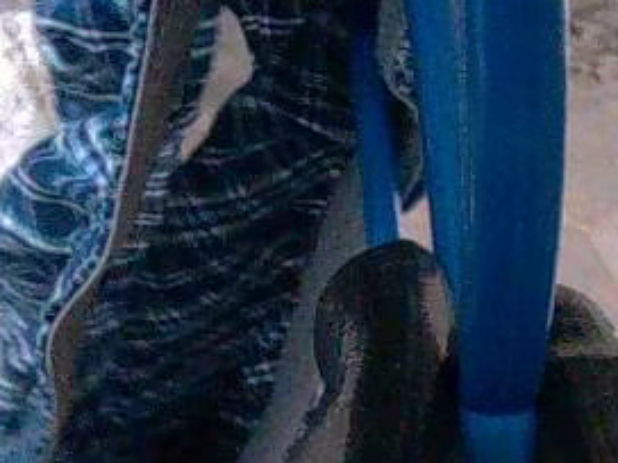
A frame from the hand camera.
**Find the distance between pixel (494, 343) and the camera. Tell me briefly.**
About 6.7 centimeters from the camera.

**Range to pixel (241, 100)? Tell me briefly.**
Depth: 16.8 centimeters.

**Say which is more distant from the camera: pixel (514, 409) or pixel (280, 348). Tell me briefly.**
pixel (280, 348)

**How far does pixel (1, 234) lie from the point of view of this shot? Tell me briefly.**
The depth is 17.6 centimeters.

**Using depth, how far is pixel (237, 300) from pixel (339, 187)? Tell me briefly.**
~3.1 centimeters

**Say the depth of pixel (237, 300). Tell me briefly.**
18.6 centimeters.

